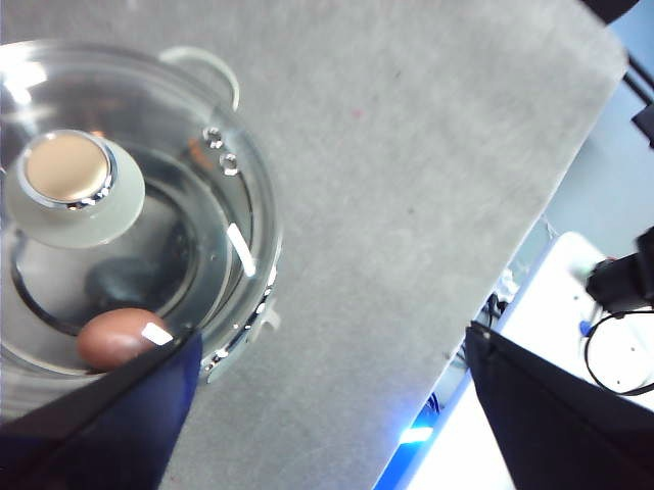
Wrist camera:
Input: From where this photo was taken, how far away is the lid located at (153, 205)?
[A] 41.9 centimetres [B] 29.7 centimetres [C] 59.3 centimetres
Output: A
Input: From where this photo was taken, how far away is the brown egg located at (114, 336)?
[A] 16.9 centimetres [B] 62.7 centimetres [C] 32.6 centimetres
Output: C
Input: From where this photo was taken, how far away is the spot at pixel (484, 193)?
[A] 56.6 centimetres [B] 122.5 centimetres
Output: A
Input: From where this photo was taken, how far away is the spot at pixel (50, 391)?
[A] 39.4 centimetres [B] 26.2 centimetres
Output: B
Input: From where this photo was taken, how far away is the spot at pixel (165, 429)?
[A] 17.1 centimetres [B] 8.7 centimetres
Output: B
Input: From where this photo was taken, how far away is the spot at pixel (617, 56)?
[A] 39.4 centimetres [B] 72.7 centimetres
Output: B
